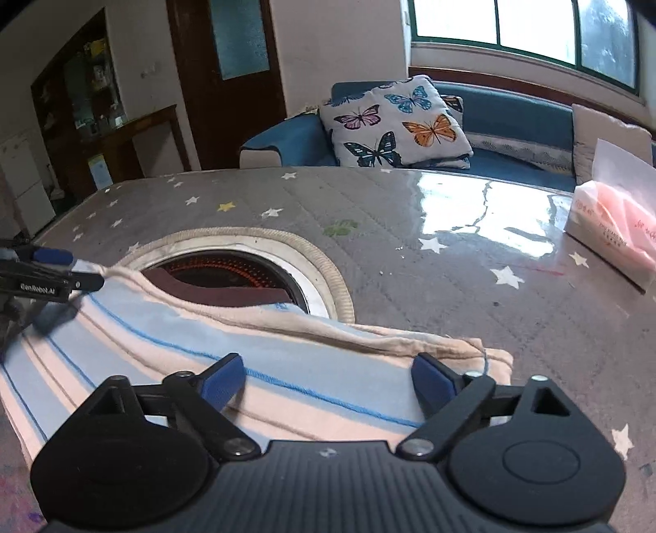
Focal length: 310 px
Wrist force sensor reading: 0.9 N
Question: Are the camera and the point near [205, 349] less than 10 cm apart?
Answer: Nope

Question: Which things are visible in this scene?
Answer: The scene shows a black gripper with blue pads, a striped cloth, a table with star decorations, a packet of tissues, a blue sofa, a butterfly-patterned pillow, a door and a window.

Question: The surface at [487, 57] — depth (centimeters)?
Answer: Around 148.2 cm

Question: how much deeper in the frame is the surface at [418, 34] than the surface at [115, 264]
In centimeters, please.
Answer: Around 135.1 cm

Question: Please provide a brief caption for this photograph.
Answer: Gripper above a striped cloth on a table

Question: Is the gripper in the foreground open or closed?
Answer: The gripper is open, with a clear gap between its two fingers.

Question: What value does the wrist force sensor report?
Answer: 0.9 N

